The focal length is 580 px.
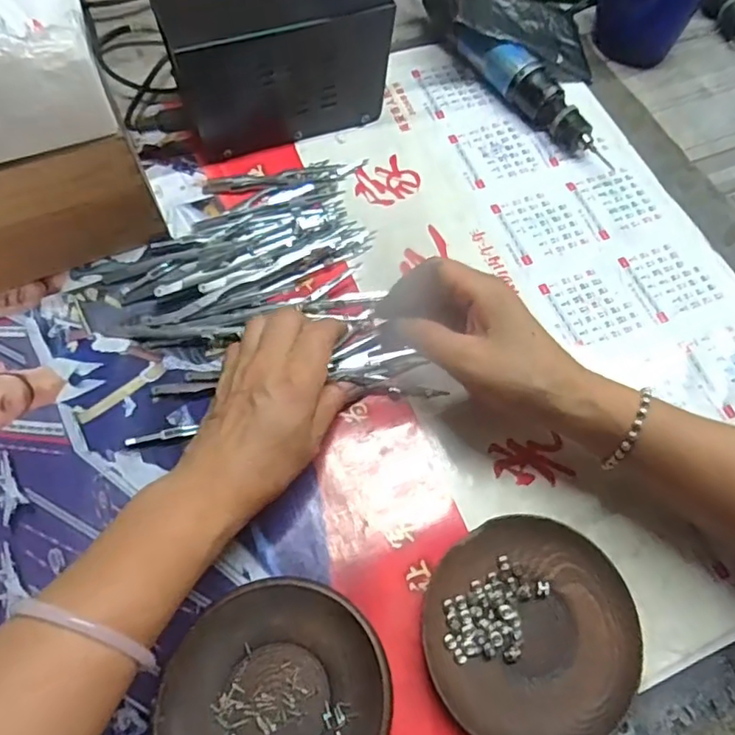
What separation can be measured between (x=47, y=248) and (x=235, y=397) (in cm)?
19.6

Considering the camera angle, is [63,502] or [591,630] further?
[63,502]

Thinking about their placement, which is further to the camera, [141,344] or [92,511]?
[141,344]

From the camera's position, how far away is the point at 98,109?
0.338 metres

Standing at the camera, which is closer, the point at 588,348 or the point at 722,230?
the point at 588,348

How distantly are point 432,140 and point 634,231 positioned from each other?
18.5cm

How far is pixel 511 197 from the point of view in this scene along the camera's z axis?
466 millimetres

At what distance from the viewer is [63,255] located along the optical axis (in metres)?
0.424

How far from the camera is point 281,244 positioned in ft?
1.369

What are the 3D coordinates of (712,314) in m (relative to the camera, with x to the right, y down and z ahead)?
(0.258, -0.040, 0.412)

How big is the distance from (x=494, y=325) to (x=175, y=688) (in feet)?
0.821

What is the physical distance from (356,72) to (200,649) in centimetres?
41.1

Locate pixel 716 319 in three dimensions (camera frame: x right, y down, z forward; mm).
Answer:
(259, -36, 410)

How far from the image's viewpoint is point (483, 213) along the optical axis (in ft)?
1.505

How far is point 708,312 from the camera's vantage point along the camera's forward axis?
413mm

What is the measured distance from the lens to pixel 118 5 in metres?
0.565

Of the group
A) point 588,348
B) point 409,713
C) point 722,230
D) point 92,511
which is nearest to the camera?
point 409,713

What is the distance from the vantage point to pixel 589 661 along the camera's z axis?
12.03 inches

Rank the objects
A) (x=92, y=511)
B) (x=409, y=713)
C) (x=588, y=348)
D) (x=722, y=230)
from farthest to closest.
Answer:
(x=722, y=230) > (x=588, y=348) > (x=92, y=511) > (x=409, y=713)

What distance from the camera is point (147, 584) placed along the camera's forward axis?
0.269 m

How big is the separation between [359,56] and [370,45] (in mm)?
12

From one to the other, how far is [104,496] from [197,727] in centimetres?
13.8

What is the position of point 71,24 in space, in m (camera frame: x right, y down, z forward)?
(-0.148, -0.173, 0.302)
